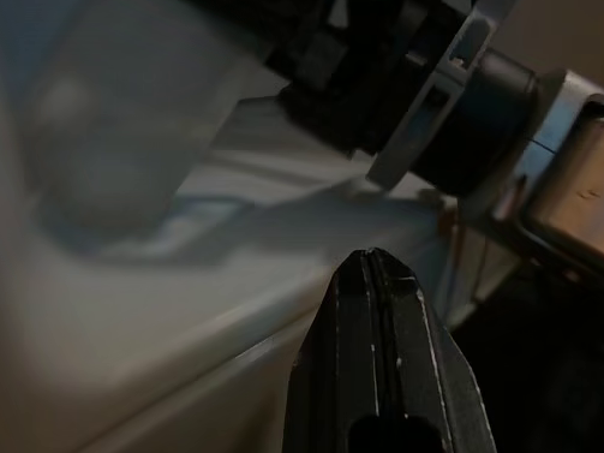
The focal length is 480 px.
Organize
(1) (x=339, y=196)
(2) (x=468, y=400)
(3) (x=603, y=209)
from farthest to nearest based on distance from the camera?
(1) (x=339, y=196) → (3) (x=603, y=209) → (2) (x=468, y=400)

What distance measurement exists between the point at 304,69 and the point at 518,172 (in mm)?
69

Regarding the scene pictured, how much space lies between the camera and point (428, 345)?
72mm

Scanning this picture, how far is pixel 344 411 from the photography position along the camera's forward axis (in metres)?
0.064

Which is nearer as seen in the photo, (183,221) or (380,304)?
(380,304)

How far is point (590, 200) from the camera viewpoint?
0.423 ft

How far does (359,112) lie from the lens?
141mm

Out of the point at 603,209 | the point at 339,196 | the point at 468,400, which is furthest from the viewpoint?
the point at 339,196

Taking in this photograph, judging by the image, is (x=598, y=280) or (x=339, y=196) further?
(x=339, y=196)

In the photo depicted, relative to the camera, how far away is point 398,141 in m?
0.141

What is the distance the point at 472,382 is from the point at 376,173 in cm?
8.8

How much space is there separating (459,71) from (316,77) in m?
0.040

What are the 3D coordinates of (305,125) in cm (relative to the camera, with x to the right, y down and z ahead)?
(0.1, -3.1, 14.8)

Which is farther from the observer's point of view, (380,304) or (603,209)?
(603,209)

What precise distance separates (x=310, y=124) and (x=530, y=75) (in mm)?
70

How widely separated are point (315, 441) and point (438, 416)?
1.7 centimetres

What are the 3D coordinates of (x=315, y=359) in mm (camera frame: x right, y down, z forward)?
(2, 21, 76)

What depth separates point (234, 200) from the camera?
0.559 ft

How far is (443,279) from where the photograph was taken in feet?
0.589

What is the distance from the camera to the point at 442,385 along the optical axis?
67 millimetres

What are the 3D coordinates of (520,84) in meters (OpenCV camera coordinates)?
(0.066, -0.043, 0.140)

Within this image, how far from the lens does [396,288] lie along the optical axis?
0.271 feet

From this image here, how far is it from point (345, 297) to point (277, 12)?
3.28 inches
